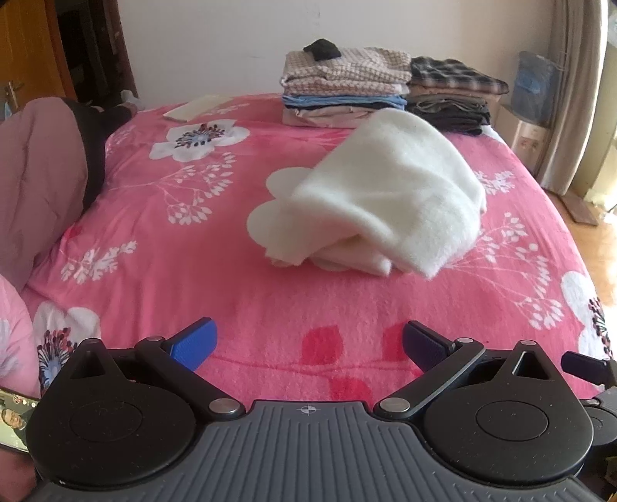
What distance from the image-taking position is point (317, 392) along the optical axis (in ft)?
0.87

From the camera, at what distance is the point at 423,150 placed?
1.203 ft

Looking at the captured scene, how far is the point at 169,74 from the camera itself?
1331 mm

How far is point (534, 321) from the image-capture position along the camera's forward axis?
0.29 m

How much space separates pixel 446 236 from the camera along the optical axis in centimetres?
24.9

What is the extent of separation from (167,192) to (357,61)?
49.3 cm

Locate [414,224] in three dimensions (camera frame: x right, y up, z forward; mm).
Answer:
(97, 29, 255)

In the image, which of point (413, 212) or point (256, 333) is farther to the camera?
point (256, 333)

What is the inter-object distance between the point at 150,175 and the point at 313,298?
442mm

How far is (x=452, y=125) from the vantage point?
60.2cm

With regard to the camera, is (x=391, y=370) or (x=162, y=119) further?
(x=162, y=119)

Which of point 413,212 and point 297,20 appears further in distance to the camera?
point 297,20

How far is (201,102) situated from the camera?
0.79m

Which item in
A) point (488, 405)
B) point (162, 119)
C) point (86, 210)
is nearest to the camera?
point (488, 405)

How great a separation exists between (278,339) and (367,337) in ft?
0.32

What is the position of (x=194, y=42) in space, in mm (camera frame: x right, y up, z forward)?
(-627, 1172, 1195)

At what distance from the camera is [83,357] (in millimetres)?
76

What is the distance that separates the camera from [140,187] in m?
0.50

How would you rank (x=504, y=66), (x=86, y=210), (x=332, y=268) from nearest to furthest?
(x=332, y=268) < (x=86, y=210) < (x=504, y=66)

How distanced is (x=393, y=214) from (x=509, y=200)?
337 millimetres

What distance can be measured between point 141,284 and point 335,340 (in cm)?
26.6

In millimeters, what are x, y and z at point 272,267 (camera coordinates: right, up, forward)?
(-46, -14, 366)

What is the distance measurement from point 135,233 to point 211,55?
1381 millimetres
